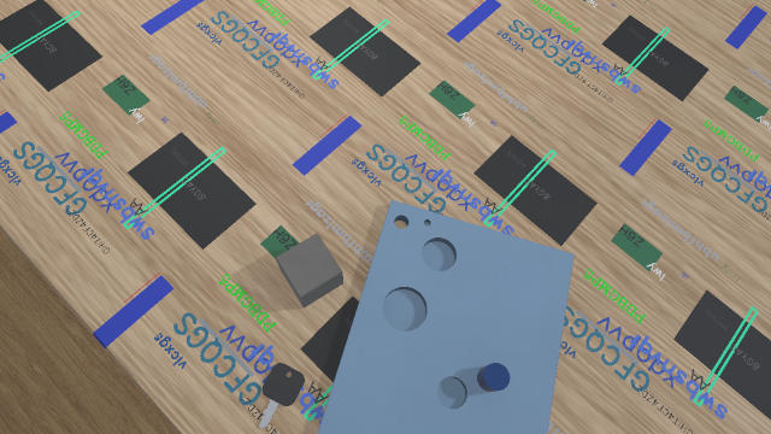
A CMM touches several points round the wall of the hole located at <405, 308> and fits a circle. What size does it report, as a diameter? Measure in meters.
0.033 m.

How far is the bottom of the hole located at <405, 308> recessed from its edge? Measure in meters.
0.009 m.

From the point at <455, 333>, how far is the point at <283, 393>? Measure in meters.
0.127 m.

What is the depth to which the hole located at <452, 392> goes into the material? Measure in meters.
0.007 m.

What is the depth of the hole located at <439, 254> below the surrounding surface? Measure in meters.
0.009 m.

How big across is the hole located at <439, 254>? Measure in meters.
0.027 m.

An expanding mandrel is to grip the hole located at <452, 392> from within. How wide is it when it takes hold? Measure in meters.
0.021 m.

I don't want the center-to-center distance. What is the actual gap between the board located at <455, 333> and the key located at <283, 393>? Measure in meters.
0.020 m.

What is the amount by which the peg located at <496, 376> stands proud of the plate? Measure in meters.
0.018 m.

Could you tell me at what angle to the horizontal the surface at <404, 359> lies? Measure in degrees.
0 deg.

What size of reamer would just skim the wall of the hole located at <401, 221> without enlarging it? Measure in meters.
0.011 m.

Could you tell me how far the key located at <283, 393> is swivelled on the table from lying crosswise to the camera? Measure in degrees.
64 deg.

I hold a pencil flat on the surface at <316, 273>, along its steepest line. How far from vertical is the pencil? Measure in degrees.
90 deg.

